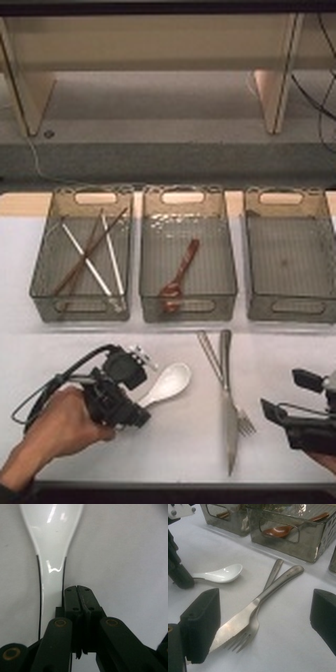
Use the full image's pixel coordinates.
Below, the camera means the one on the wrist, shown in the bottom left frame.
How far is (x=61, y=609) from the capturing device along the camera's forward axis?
8.7cm

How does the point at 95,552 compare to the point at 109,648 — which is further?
the point at 95,552

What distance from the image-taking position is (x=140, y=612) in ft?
0.435

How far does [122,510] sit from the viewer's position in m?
0.128

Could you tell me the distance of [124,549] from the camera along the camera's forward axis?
0.421ft

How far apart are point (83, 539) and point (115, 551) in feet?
0.090

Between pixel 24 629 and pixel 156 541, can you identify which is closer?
pixel 24 629

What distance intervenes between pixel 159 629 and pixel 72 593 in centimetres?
9.2

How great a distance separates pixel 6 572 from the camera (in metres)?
0.096

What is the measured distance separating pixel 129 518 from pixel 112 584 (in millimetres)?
57

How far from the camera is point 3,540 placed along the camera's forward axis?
9.6 cm

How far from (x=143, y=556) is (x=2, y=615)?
0.119 m

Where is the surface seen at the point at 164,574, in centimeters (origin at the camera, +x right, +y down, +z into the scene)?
(7.0, -1.2, 14.2)

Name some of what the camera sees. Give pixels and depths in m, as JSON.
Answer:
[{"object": "white spoon", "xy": [51, 542], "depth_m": 0.107}]

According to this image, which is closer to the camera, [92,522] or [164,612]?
[92,522]

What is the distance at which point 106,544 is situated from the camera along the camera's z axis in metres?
0.123

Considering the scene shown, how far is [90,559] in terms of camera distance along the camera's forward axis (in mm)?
118

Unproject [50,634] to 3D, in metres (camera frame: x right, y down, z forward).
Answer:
(-0.013, 0.018, 0.058)
